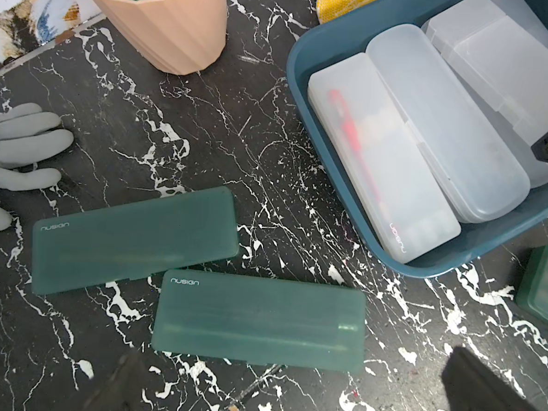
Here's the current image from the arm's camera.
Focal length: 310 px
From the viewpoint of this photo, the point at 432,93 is 306mm away.
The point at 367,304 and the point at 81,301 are 289mm apart.
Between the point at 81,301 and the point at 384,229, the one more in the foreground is the point at 384,229.
